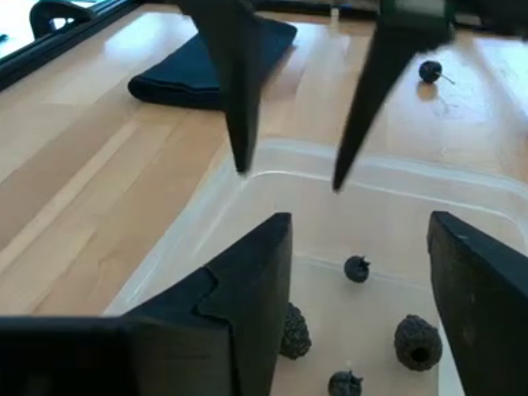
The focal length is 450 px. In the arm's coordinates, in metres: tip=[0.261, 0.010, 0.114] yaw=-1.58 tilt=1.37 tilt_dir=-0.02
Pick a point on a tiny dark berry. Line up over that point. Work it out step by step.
Tiny dark berry: pixel (356, 268)
Spot straight below the gripper: below the picture
Gap right in the picture ≈ 0.016 m
Gap up in the picture ≈ 0.107 m
Picture right, in the arm's axes = (cos(yaw), sin(yaw)) = (cos(-1.58), sin(-1.58)) = (-0.009, -1.000)
Picture up, in the arm's axes = (-sin(yaw), cos(yaw)) = (1.000, -0.009)
Move = gap right × picture right + gap up × picture up = 0.016 × (-0.009, -1.000) + 0.107 × (1.000, -0.009) = (0.107, -0.017) m
New position = tip + move = (0.261, 0.010) + (0.107, -0.017) = (0.368, -0.007) m
Length of the move = √(0.107² + (-0.017)²) = 0.108 m
Lined up before moving (within 0.02 m)? 0.108 ≥ 0.02, so no
